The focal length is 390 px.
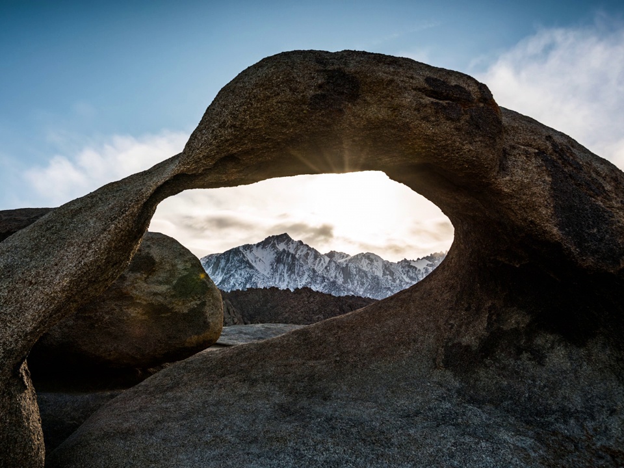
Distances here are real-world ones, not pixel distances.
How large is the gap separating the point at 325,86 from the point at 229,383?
560 centimetres

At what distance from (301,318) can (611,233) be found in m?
32.3

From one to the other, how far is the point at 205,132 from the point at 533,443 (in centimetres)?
620

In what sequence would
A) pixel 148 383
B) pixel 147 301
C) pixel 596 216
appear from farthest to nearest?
pixel 147 301
pixel 148 383
pixel 596 216

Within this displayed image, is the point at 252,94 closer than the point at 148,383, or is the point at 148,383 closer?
the point at 252,94

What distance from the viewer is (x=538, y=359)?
684 cm

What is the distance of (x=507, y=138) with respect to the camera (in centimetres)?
694

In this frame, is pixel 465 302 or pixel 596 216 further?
pixel 465 302

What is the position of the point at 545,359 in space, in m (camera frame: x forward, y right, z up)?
(6.79, 3.76, -2.04)

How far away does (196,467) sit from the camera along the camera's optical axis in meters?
4.69

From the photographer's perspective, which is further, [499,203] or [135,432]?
[499,203]

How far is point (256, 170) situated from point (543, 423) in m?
5.67

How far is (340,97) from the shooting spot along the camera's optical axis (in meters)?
5.85

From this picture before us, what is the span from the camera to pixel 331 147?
6.36m

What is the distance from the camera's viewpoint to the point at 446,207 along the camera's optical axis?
8.27 m

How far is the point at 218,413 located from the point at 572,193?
6.70m

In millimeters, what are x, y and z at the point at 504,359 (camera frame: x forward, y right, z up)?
(7046, 3239, -2141)

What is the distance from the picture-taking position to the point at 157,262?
385 inches

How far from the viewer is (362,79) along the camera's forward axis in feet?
19.5

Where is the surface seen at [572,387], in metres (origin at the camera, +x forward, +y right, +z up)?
(6.32, 3.88, -2.31)

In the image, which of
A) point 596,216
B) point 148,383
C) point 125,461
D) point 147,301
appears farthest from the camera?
point 147,301

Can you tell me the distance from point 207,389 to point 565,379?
234 inches

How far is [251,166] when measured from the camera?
20.9 ft
